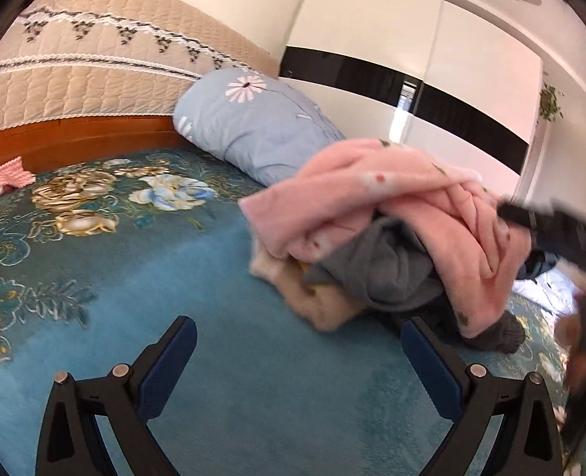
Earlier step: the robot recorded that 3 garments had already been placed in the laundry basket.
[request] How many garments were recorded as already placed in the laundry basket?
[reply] 3 garments
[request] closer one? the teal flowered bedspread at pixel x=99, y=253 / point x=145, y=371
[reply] Point x=145, y=371
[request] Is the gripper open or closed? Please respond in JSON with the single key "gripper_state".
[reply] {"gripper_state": "open"}
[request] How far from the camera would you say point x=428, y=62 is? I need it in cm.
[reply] 119.7 cm
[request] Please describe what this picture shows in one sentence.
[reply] A robotic gripper is positioned over a bed with a teal floral cover, on which there are a pale blue pillow and a pile of pink, grey and beige fabric items.
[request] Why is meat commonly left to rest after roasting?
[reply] Resting allows the juices to redistribute, so that less liquid is lost when the meat is carved.
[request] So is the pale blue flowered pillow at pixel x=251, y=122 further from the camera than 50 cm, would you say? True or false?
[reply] True
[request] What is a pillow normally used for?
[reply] A pillow is normally used to support the head while resting or sleeping.
